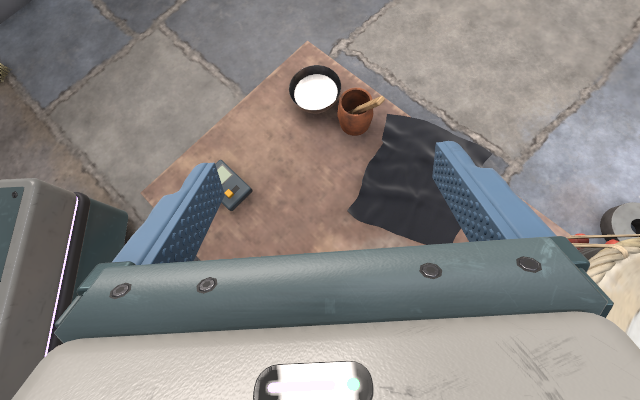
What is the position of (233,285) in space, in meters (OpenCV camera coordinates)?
(-0.020, 0.019, 0.072)

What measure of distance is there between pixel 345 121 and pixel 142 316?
0.67 meters

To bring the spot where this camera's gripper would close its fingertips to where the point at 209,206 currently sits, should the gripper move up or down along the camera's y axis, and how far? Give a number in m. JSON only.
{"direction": "down", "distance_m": 0.018}

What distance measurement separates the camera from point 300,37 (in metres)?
0.86

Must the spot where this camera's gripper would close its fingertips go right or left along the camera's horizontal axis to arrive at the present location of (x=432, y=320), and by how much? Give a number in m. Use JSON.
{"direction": "right", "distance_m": 0.019}

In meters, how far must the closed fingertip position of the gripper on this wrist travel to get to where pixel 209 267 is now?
0.10

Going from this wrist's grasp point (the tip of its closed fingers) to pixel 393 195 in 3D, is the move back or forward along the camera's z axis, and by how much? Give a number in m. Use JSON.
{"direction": "forward", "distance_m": 0.536}

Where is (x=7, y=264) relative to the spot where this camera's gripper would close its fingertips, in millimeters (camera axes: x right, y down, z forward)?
(-465, 111, 310)

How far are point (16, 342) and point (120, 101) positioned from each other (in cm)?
61.6

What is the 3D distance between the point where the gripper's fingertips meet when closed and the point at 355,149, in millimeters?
599

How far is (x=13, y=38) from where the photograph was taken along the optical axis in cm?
95.1

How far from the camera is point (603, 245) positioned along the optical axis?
31.1 cm

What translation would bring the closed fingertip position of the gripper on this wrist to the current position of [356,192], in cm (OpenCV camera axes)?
(8.0, -0.1, 55.5)

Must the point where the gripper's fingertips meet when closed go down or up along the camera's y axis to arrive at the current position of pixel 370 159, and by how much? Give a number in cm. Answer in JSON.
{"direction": "up", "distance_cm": 7.8}

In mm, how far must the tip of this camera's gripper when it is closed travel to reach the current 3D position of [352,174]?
574

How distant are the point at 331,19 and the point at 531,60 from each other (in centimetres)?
51.8

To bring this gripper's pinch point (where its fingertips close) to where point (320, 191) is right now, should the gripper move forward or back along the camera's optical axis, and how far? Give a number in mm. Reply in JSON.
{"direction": "forward", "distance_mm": 563}

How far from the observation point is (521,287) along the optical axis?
0.06 meters

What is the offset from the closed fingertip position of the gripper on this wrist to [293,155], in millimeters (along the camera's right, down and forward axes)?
(-65, -90, 593)

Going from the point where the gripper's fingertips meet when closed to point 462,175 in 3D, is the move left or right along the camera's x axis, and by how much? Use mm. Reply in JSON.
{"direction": "right", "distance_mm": 54}
